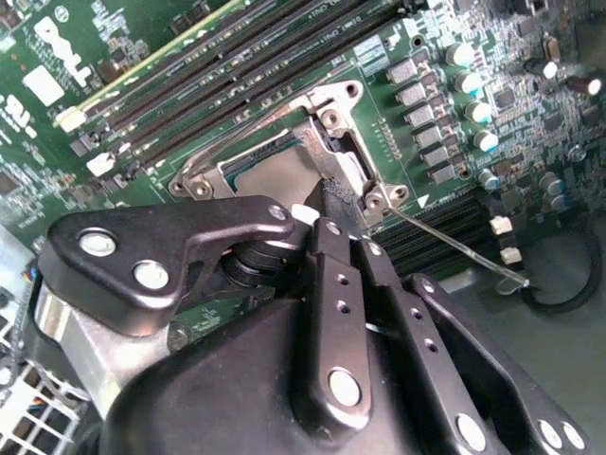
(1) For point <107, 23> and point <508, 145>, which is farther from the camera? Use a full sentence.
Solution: Between point <107, 23> and point <508, 145>, the greater distance from the camera belongs to point <508, 145>.
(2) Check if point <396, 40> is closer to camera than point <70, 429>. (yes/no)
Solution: yes
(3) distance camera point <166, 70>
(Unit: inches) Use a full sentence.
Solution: Point <166, 70> lies at roughly 6.0 inches from the camera.
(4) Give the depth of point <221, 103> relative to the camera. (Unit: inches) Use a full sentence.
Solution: From where the picture was taken, point <221, 103> is about 6.4 inches away.
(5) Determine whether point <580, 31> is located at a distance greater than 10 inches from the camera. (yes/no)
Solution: no
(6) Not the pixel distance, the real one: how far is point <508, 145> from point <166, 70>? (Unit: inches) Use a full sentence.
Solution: A straight line from point <508, 145> to point <166, 70> would be 6.2 inches long.
